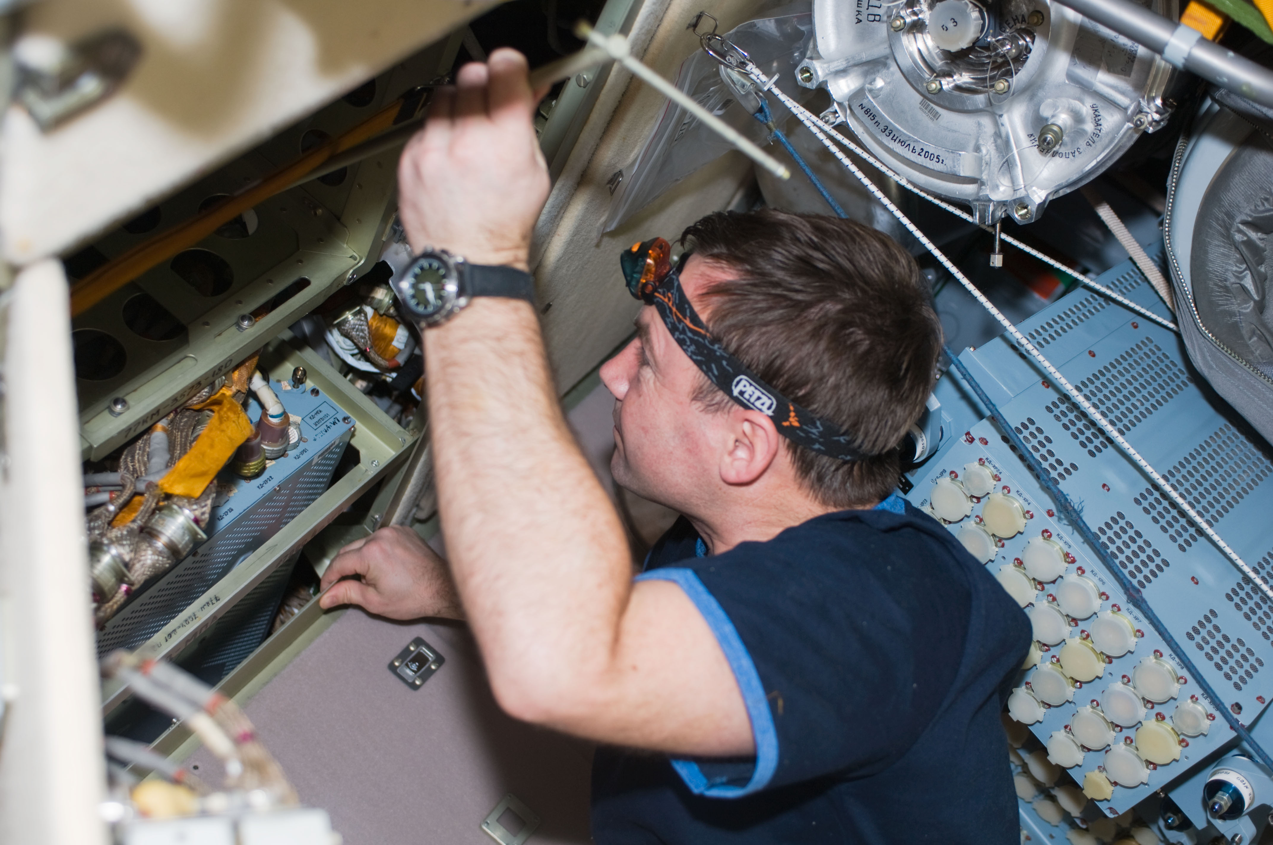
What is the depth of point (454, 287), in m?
0.867
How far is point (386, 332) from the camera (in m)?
1.681
